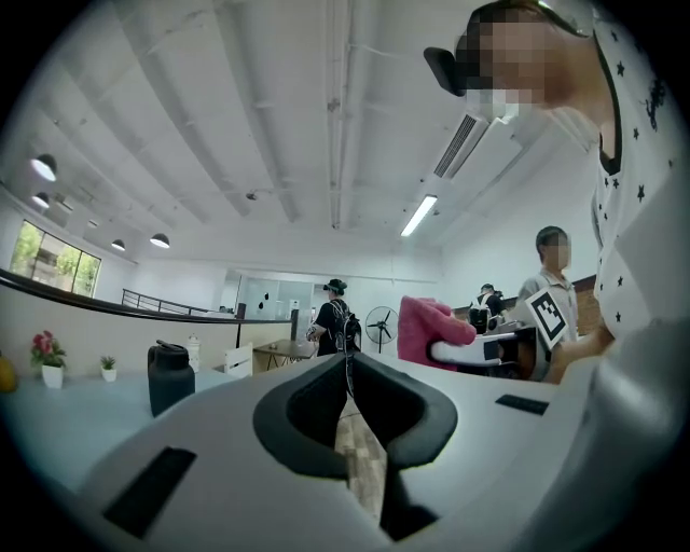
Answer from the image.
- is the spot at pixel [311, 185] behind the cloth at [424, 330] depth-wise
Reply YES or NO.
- YES
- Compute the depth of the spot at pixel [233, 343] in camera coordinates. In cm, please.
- Maybe 110.7 cm.
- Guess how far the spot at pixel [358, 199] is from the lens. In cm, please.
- 318.8 cm from the camera.
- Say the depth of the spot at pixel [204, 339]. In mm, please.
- Somewhere near 791 mm.
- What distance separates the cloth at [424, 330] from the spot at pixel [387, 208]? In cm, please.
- Around 361.5 cm, point to point.
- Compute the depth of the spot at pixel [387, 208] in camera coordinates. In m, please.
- Its depth is about 3.343 m.
